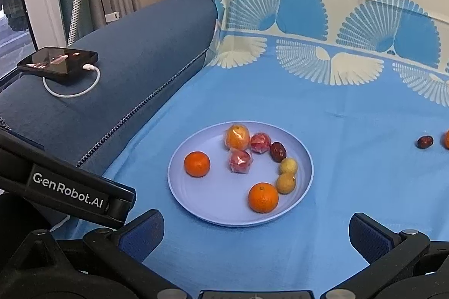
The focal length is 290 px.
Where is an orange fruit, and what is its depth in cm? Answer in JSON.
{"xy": [262, 194], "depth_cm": 34.4}
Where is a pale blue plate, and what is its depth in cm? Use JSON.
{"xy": [215, 197], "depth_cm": 37.3}
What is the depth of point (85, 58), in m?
0.365
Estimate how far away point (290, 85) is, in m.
0.600
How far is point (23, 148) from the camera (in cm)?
8.3
